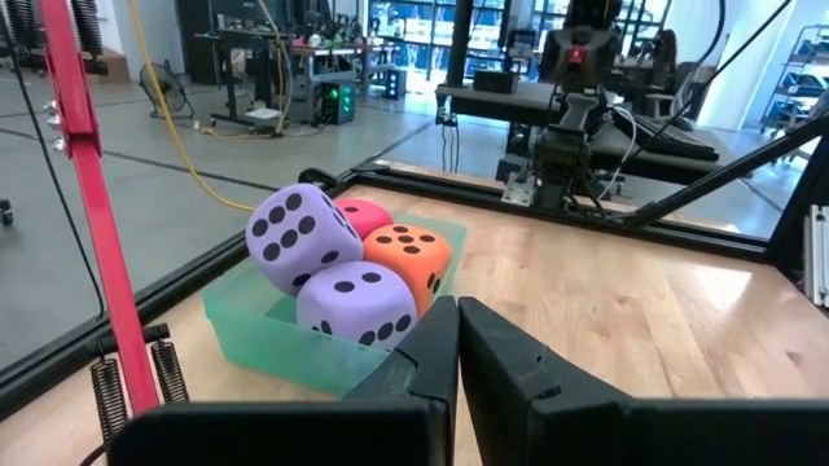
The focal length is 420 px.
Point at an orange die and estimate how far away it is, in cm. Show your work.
Position in the image: (404, 246)
Edge pixels: (383, 227), (439, 286)
Size in the image = √((439 - 383)² + (286 - 227)²) = 81 px
True size ≈ 8.8 cm
Depth = focal length · true size / size in the image = 420 · 8.8 / 81 = 45.6 cm
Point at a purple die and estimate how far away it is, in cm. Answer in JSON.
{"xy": [355, 302], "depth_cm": 33.5}
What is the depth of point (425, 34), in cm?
469.7
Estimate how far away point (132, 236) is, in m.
2.193
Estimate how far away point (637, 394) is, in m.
0.391
